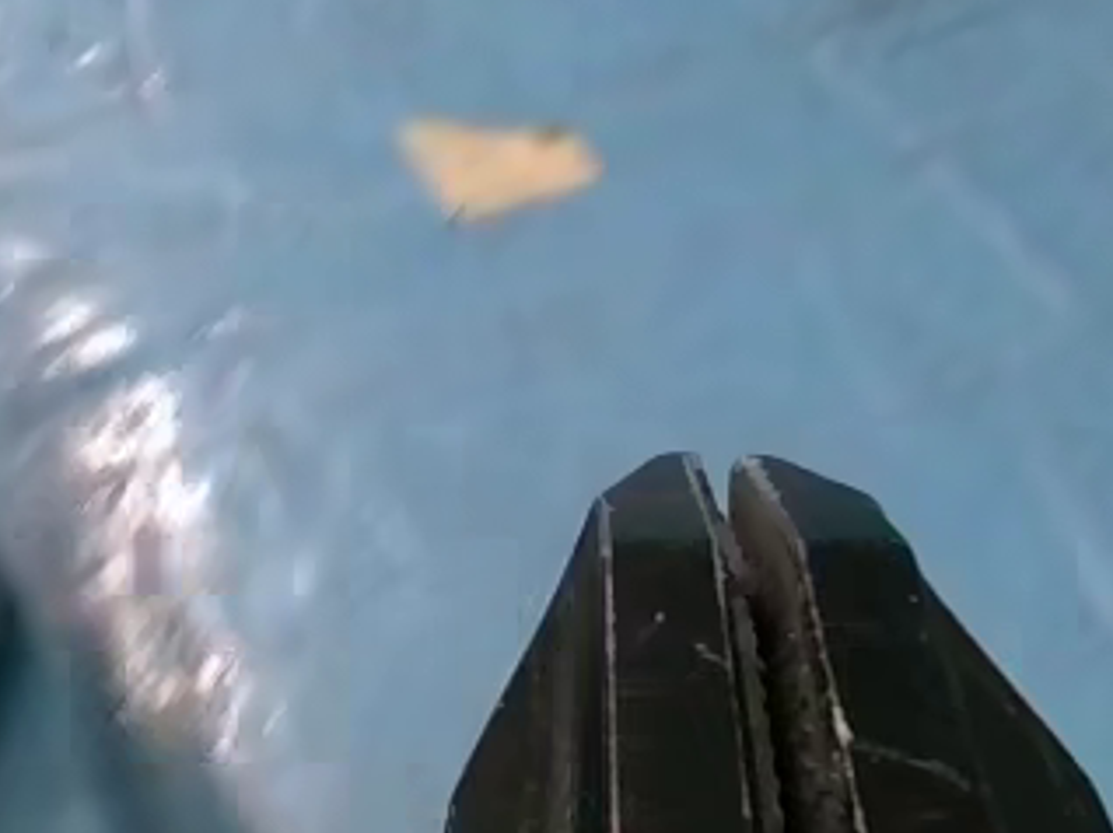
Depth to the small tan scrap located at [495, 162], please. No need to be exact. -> I'd estimate 9 inches.
